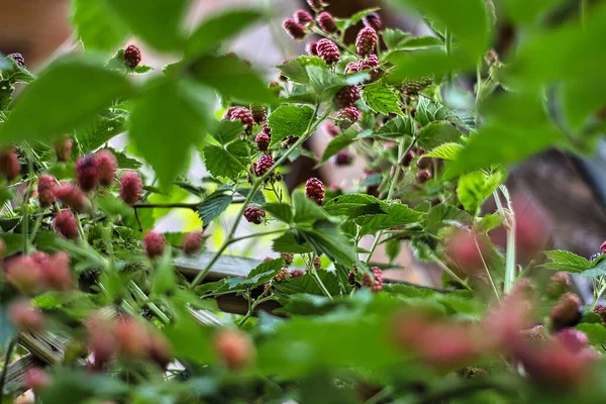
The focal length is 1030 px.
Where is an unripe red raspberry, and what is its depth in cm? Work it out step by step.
Position in the image: (233, 348)
Endpoints: (218, 331), (247, 364)
Apparent size = sqrt((247 - 218)^2 + (364 - 331)^2) = 44 px
Real size: about 2.3 cm
Distance from the camera = focal length * real size / apparent size = 1030 * 2.3 / 44 = 53.8 cm
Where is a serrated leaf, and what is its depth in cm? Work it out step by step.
Position in the image: (289, 121)
Endpoints: (272, 130), (313, 110)
Apparent size = sqrt((313 - 272)^2 + (130 - 110)^2) = 46 px
Real size: about 4.2 cm
Distance from the camera = focal length * real size / apparent size = 1030 * 4.2 / 46 = 94.0 cm
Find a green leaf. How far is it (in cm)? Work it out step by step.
Position in the image: (167, 123)
Endpoints: (162, 183), (173, 81)
Apparent size = sqrt((173 - 162)^2 + (183 - 81)^2) = 103 px
Real size: about 5.8 cm
Distance from the camera = focal length * real size / apparent size = 1030 * 5.8 / 103 = 58.0 cm
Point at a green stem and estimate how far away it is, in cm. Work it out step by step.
Position in the image: (254, 192)
Endpoints: (189, 287), (328, 109)
Apparent size = sqrt((328 - 189)^2 + (287 - 109)^2) = 226 px
Real size: about 17.9 cm
Distance from the camera = focal length * real size / apparent size = 1030 * 17.9 / 226 = 81.6 cm
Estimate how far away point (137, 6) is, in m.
0.537
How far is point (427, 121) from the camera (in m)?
1.056
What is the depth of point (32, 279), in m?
0.618
